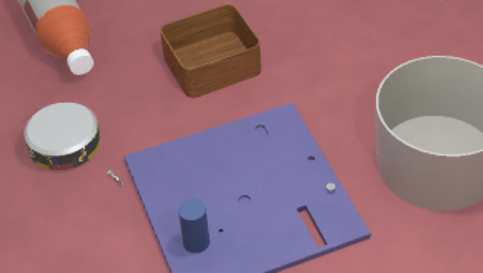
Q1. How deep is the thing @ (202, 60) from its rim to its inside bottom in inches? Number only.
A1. 1.9

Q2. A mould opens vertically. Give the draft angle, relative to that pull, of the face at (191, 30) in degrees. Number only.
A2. 0

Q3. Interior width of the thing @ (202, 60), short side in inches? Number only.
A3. 3.6

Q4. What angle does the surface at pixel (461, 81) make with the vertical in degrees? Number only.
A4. 3

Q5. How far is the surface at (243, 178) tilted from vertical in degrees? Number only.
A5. 90

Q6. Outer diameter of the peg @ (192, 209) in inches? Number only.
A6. 1.1

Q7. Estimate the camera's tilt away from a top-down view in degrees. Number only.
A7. 42

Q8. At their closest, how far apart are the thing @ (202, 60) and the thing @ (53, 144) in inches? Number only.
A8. 4.7

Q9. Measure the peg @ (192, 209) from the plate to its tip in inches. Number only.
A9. 2.3

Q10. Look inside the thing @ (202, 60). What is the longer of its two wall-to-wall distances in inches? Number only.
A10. 4.0

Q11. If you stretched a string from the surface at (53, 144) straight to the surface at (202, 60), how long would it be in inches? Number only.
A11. 9.3

